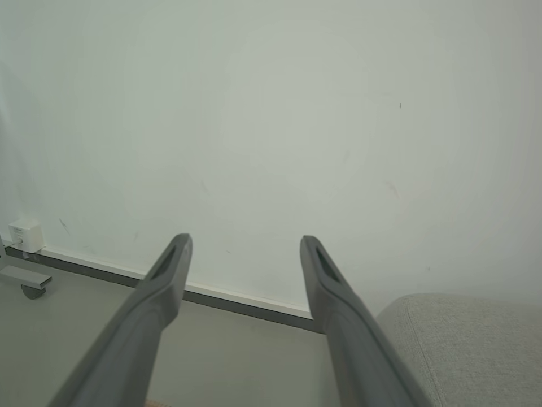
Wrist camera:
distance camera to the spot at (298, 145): 60.8 cm
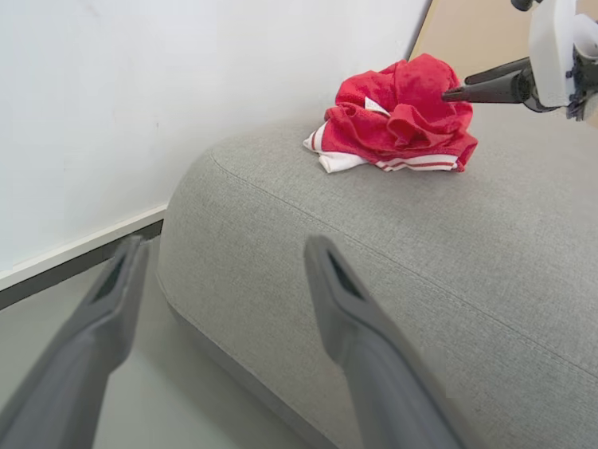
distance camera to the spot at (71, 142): 51.4 cm
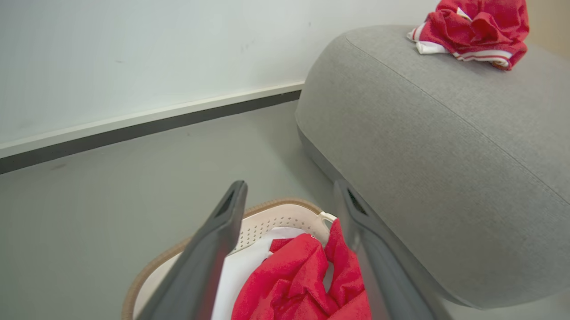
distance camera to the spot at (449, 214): 31.7 cm
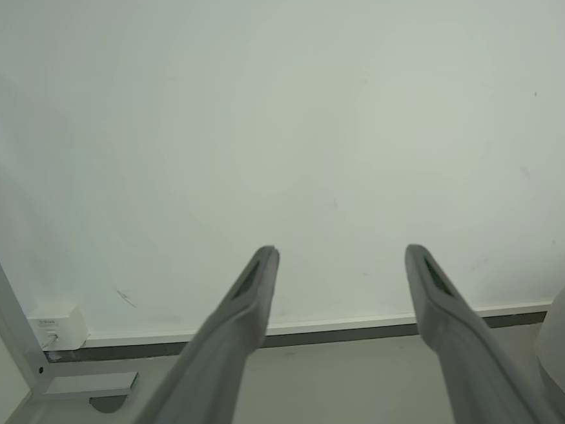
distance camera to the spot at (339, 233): 67.7 cm
